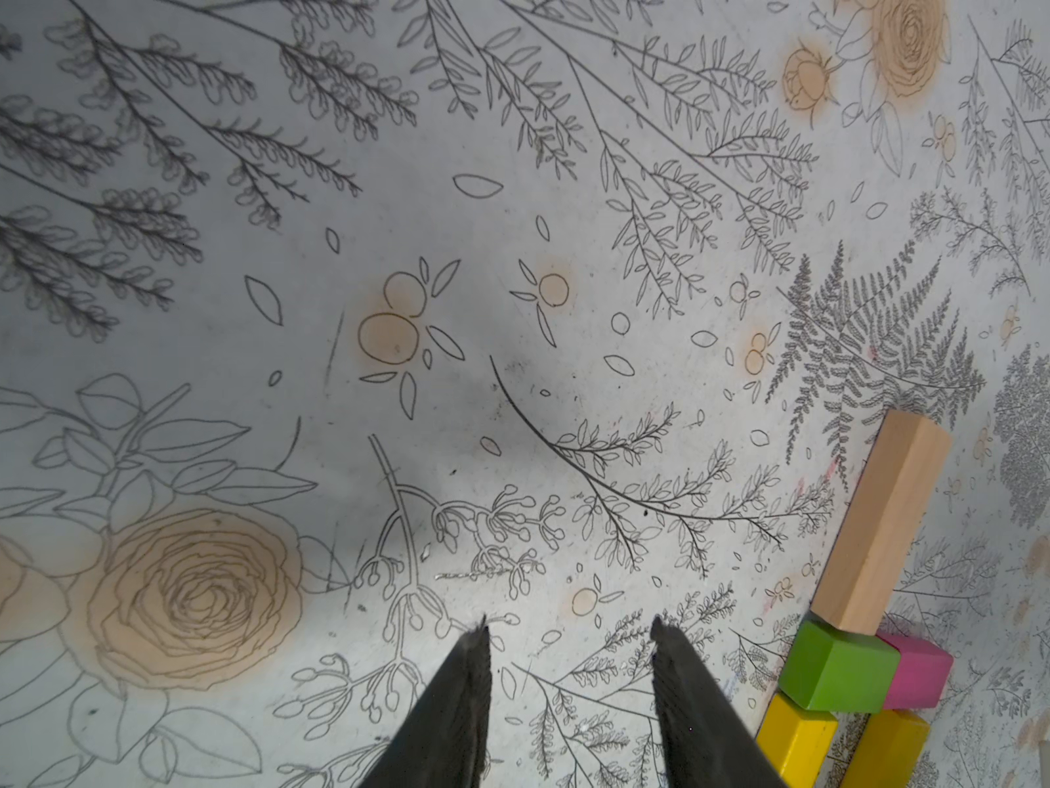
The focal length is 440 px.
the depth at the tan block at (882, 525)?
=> Its depth is about 179 millimetres.
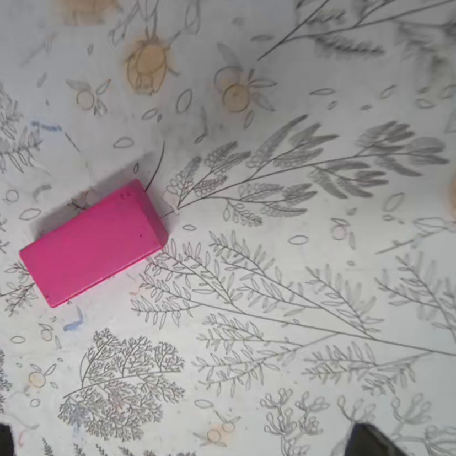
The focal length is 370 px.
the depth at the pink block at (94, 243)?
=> Its depth is about 158 millimetres.
